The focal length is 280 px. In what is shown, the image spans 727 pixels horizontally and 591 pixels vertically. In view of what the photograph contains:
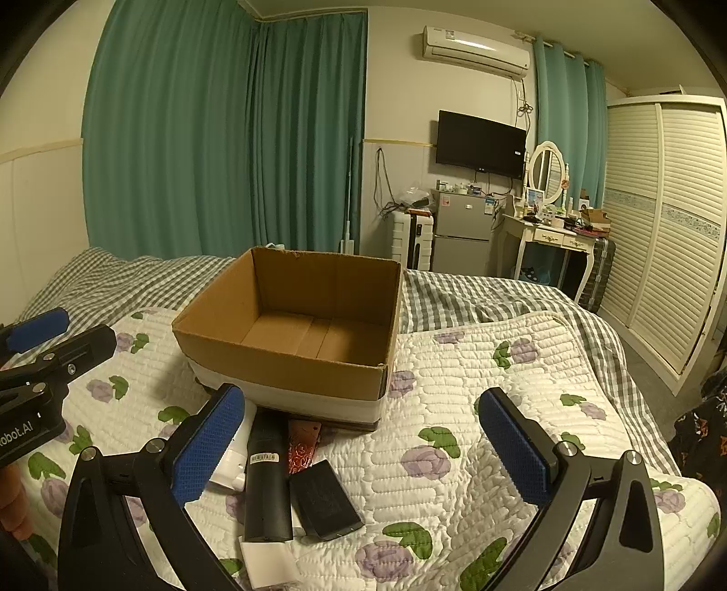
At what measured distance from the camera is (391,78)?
1.62 m

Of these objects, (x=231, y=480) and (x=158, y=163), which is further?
(x=158, y=163)

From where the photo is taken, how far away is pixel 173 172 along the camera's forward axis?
1081 mm

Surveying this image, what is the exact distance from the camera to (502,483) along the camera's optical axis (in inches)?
7.05

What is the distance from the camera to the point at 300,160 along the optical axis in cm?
195.7

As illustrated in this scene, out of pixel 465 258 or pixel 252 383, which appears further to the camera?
pixel 465 258

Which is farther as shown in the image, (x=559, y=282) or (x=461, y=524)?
(x=559, y=282)

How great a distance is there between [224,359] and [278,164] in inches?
85.63

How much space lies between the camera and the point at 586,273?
1.65 m

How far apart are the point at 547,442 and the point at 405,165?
2155mm

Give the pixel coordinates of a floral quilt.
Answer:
(477,409)

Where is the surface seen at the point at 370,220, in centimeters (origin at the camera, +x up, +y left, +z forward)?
(66.0, -5.9, 211.6)

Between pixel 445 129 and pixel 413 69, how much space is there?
1.911 feet

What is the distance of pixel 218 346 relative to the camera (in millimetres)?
226

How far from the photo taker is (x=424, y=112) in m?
1.71

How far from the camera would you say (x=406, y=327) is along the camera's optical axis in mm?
419

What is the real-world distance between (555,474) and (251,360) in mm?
229

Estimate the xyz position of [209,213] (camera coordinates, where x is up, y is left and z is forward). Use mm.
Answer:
(573, 955, 1500)
